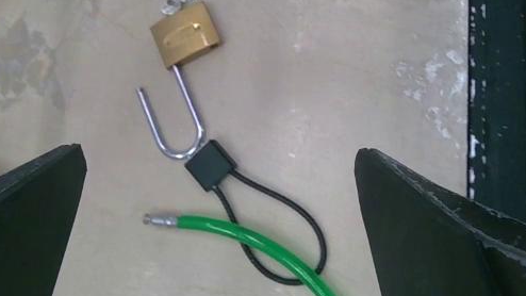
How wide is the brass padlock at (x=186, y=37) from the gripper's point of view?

roughly 57 mm

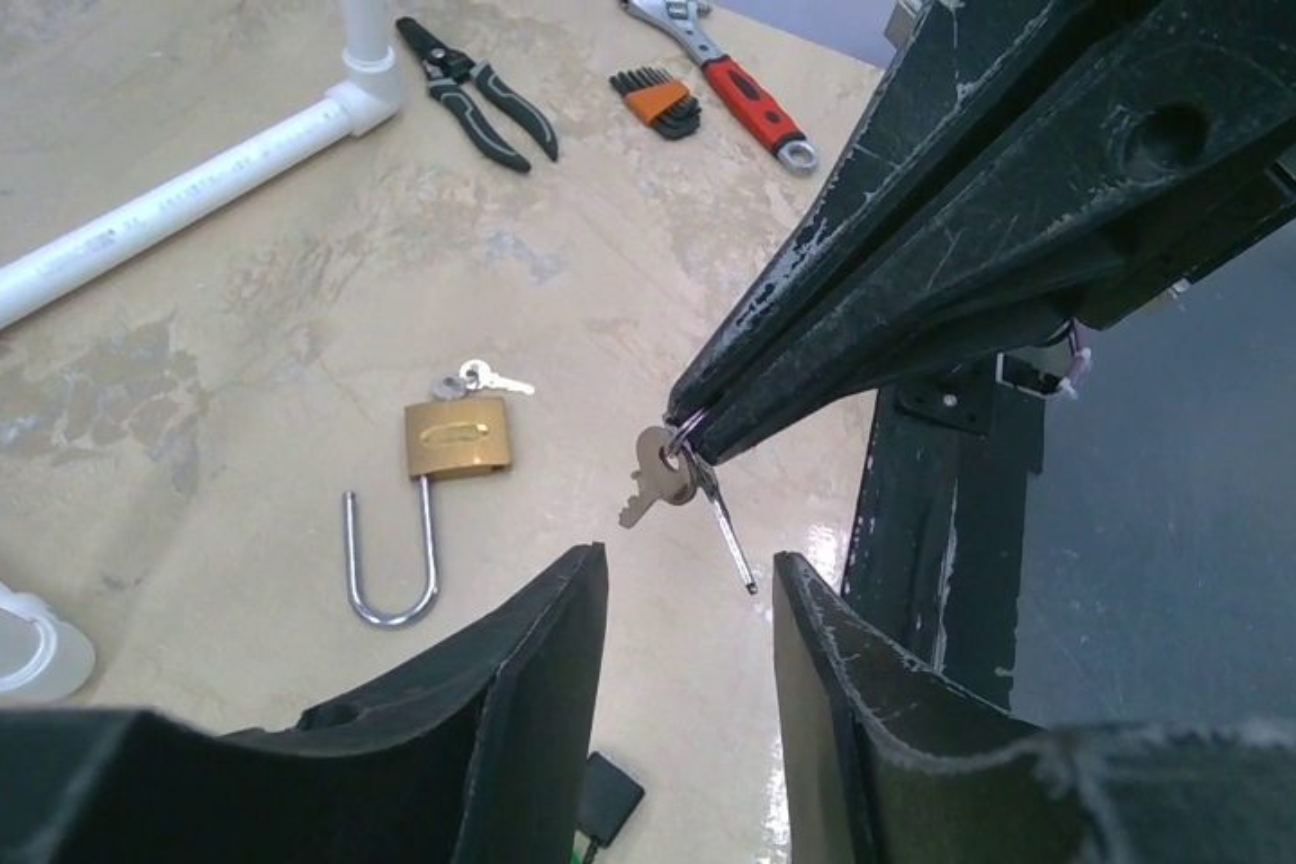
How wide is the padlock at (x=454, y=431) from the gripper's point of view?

roughly 55 mm

